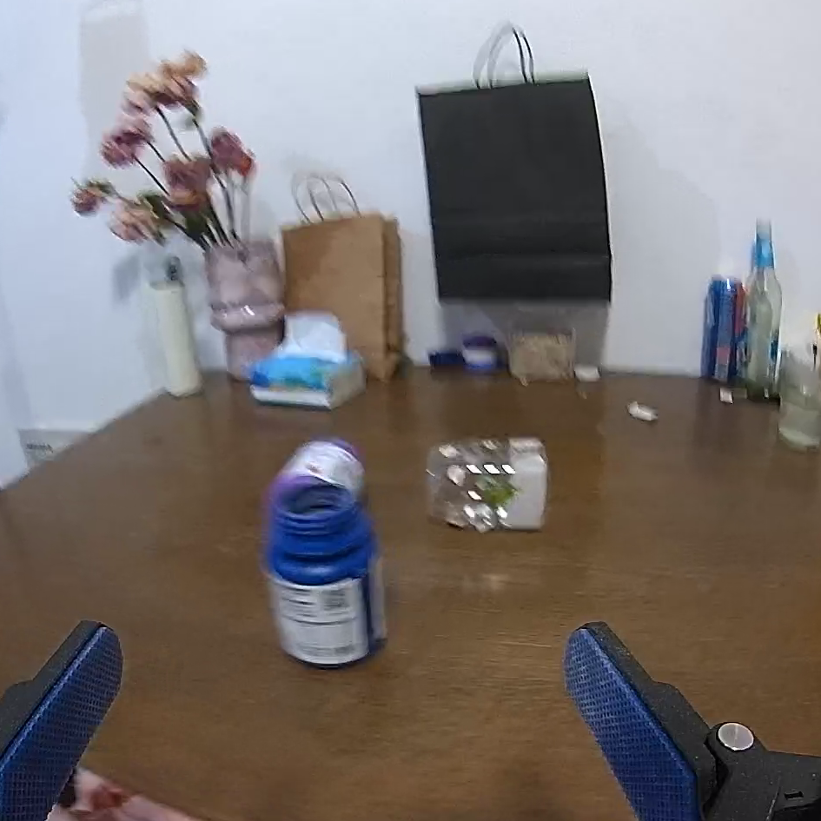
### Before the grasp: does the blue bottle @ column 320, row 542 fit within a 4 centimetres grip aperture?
nope

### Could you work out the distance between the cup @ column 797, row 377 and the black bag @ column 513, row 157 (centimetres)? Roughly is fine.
45

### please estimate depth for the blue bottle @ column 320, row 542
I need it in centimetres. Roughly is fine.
27

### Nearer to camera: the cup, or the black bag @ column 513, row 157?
cup

